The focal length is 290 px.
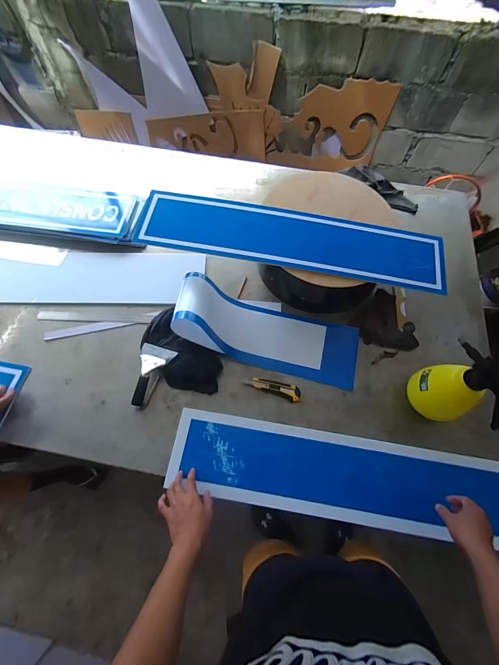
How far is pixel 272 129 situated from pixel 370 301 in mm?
1329

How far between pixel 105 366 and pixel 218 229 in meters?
0.560

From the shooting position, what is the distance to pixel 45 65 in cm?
163.4

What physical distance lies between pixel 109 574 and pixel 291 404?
1.168 m

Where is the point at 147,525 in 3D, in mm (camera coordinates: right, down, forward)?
(-454, 858, 1293)

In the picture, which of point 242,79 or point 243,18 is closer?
point 243,18

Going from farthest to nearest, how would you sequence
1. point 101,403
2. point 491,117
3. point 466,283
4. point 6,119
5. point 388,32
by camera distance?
point 6,119 > point 491,117 > point 388,32 > point 466,283 > point 101,403

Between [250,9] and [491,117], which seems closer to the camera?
[250,9]

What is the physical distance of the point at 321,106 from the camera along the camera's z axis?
5.096 ft

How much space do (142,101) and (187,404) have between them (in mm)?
1800

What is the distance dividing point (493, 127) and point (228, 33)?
140.4cm

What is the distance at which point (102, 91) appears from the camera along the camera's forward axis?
1675mm

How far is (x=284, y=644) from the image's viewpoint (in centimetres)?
30.7

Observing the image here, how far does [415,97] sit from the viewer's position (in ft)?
4.744

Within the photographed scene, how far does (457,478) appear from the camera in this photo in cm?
76.2

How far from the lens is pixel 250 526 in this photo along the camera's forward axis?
1.275 metres

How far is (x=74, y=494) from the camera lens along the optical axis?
1.294 meters

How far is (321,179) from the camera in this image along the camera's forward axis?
927mm

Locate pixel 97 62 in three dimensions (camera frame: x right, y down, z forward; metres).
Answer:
(-0.811, -1.440, 1.549)

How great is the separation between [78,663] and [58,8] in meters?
2.841

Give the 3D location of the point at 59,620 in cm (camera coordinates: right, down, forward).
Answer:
(-75.4, 114.8, 115.8)

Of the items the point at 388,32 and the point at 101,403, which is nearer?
the point at 101,403

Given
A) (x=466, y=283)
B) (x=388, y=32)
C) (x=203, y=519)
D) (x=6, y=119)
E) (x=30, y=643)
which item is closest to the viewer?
(x=203, y=519)
